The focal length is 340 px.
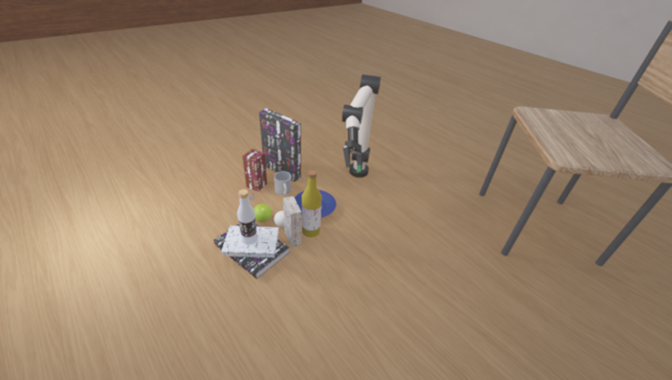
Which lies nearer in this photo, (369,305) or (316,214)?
(369,305)

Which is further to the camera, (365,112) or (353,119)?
(365,112)

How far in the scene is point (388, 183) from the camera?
172.2 centimetres

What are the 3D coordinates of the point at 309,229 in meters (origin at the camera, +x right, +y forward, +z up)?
(-0.107, 1.378, -0.161)

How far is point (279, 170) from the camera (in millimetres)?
1707

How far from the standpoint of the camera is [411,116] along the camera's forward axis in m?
2.313

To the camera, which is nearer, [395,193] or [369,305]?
[369,305]

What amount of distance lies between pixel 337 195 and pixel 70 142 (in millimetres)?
1471

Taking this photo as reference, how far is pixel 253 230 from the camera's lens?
4.115 feet

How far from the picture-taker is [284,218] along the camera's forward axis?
4.501 feet

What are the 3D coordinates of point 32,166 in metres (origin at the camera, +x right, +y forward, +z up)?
(-1.457, 1.650, 0.112)

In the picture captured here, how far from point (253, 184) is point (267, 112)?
34.2 cm

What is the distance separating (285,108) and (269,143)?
72.6 centimetres

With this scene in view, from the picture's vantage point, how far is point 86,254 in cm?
126.9

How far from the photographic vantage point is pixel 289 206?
1.274 m

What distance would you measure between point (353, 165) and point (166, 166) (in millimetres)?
941

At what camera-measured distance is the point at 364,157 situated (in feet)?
5.476
